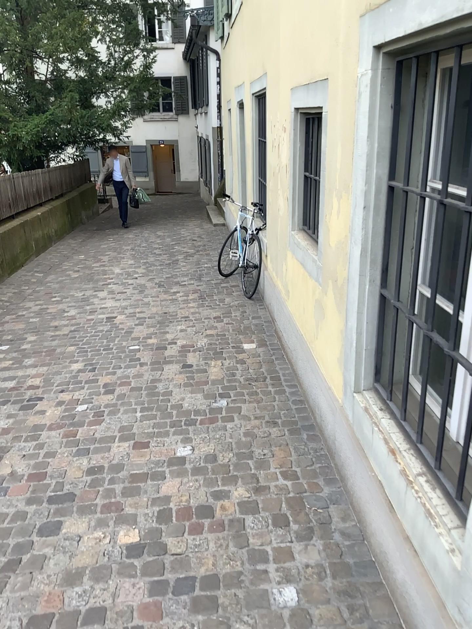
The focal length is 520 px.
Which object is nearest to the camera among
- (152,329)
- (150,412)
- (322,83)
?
(322,83)

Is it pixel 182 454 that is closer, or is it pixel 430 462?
pixel 430 462

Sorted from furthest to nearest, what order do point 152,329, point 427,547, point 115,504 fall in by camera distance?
point 152,329 > point 115,504 > point 427,547

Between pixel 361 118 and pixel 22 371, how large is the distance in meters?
3.18

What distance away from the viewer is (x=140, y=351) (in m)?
4.16

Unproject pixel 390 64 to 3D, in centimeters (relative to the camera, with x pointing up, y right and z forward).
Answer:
(86, 55, 185)

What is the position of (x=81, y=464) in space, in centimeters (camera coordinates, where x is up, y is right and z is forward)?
(-81, -79, 270)

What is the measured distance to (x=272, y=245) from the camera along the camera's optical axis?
14.3 feet

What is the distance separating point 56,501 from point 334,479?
1.30m

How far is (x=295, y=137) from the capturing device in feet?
11.1

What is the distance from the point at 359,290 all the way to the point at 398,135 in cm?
61

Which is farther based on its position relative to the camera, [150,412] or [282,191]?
[282,191]

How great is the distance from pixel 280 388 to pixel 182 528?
1.40 meters

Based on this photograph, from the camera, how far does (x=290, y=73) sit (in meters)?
3.35

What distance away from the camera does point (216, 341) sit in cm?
427

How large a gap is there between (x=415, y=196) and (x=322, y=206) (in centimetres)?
85

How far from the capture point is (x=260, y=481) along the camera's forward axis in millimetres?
2488

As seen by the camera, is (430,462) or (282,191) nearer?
(430,462)

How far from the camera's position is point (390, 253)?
6.72ft

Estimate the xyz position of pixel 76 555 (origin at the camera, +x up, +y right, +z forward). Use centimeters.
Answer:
(-98, -63, 208)

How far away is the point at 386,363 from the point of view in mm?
2203

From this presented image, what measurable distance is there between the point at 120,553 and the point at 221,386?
1530mm

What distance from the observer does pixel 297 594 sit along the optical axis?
73.0 inches
